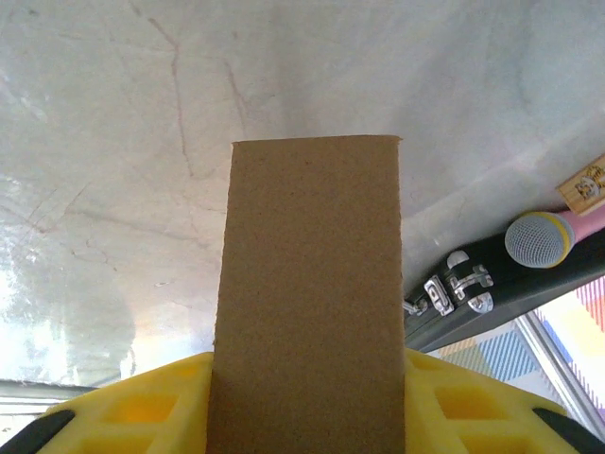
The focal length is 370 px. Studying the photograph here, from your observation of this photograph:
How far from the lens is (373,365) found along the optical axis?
7.4 cm

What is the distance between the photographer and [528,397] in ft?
0.211

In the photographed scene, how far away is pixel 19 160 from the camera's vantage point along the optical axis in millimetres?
122

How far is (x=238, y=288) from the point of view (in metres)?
0.080

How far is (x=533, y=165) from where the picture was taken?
0.851 ft

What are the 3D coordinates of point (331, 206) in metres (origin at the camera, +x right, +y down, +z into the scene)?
(0.008, -0.005, 0.082)

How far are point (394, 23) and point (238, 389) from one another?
11.9 centimetres

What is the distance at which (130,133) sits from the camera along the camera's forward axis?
12.7cm

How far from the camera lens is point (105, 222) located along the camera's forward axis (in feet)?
0.538

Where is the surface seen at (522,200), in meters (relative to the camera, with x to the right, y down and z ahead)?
(0.192, -0.024, 0.314)

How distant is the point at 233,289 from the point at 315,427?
3.2 cm

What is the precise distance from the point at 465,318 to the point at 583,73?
256mm

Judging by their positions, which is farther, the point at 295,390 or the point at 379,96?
the point at 379,96

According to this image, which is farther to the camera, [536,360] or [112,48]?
[536,360]

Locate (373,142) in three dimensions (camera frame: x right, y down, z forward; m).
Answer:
(0.018, -0.020, 0.085)

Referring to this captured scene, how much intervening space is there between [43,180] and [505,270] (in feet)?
1.230

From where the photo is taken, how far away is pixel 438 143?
195 mm

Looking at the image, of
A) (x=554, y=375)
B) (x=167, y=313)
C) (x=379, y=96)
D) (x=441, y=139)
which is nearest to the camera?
(x=379, y=96)

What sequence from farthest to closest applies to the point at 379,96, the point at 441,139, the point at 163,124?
the point at 441,139, the point at 379,96, the point at 163,124

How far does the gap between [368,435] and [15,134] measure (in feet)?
0.422

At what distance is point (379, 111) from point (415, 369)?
114mm

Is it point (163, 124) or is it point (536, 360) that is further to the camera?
point (536, 360)

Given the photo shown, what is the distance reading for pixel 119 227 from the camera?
17.0 cm
